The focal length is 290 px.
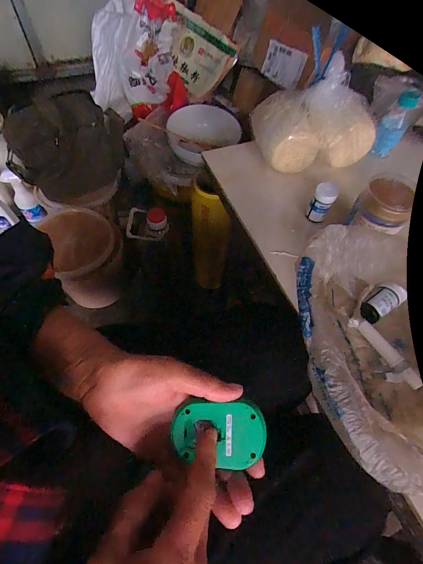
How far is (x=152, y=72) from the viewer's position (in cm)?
70.1

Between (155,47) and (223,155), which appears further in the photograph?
(155,47)

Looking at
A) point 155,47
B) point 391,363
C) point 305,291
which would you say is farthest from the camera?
point 155,47

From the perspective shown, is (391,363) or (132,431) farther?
(391,363)

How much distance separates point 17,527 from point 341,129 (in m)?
0.557

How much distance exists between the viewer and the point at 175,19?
69.5cm

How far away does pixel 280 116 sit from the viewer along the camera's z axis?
1.557ft

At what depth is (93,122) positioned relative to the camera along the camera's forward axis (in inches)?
27.83

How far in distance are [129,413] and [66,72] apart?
4.495 feet

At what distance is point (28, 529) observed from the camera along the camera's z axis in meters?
0.157

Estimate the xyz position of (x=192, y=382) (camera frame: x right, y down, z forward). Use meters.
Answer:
(-0.015, 0.079, 0.231)

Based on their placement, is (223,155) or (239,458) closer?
(239,458)

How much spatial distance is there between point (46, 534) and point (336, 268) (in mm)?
326

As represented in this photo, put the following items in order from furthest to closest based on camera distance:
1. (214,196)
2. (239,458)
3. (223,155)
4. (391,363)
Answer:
(214,196)
(223,155)
(391,363)
(239,458)

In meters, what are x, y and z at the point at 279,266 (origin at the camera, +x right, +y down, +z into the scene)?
(0.151, -0.033, 0.657)

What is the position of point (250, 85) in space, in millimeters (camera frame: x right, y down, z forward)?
(100, -506, 757)

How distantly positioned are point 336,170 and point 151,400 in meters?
0.480

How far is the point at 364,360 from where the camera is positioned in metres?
0.351

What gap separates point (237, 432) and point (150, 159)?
0.692 m

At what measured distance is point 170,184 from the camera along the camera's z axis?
2.463 feet

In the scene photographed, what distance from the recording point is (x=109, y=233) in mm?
785

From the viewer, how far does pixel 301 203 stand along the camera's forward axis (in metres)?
0.559

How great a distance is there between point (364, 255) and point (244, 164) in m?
0.279
